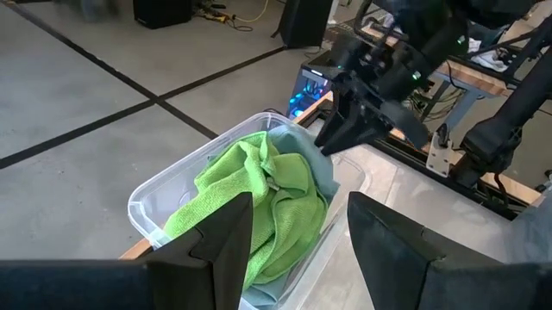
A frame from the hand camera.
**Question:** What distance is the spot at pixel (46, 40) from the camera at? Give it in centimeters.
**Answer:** I'd estimate 234.2 centimeters.

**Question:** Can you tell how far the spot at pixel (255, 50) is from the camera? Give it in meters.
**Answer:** Maybe 3.152 meters.

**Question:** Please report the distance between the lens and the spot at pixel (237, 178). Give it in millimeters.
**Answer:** It's about 308 millimeters away.

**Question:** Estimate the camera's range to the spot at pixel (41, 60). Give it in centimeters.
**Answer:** About 211.9 centimeters from the camera.

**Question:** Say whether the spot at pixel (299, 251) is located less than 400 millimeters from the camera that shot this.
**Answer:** yes

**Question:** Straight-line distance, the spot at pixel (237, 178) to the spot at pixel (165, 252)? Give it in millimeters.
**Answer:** Around 248 millimeters, point to point.

